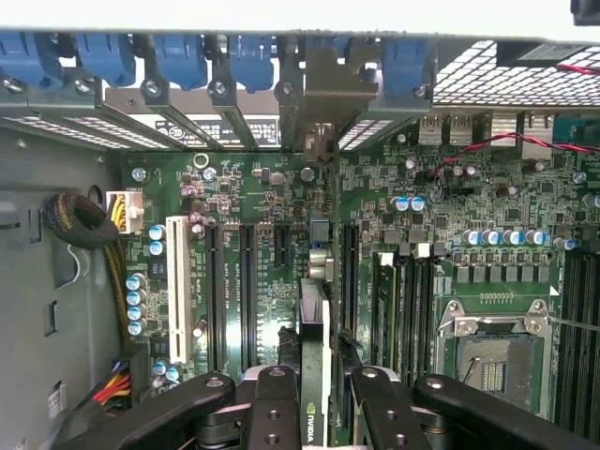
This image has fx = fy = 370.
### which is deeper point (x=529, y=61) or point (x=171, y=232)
point (x=171, y=232)

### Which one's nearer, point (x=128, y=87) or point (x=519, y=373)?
point (x=128, y=87)

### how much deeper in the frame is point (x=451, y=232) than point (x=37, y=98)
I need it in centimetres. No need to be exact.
12 centimeters

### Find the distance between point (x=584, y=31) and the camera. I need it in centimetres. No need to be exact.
7 centimeters

